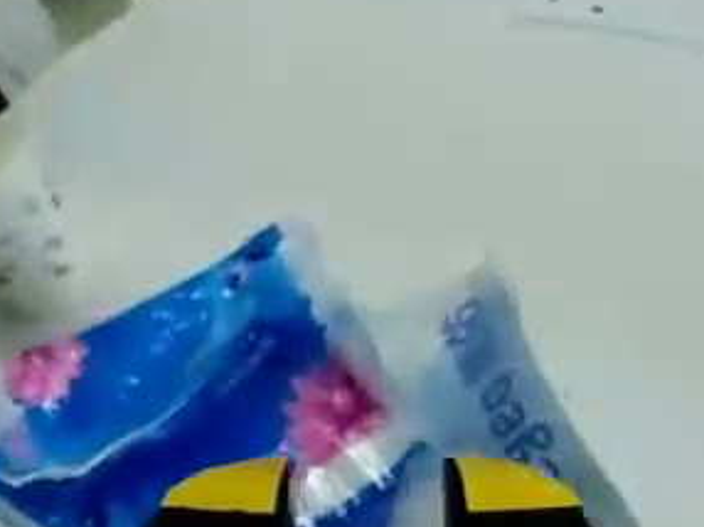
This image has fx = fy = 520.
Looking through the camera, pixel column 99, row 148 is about 320 millimetres away.
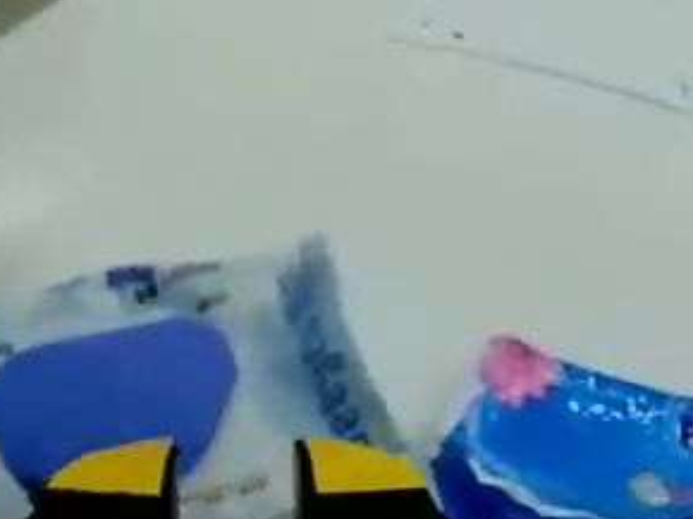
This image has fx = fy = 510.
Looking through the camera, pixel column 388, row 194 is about 256 millimetres away.
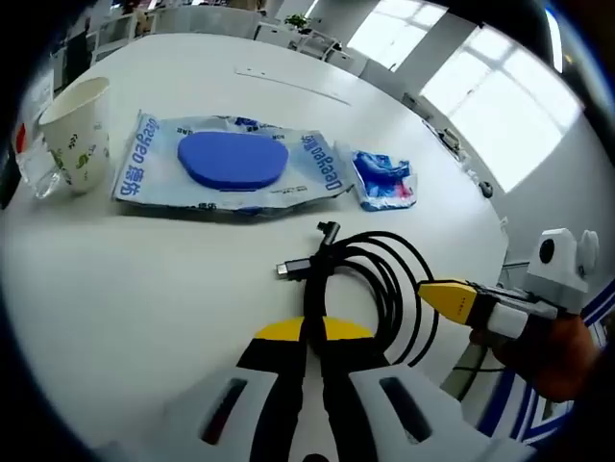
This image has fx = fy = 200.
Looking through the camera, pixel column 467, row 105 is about 1590 millimetres away.
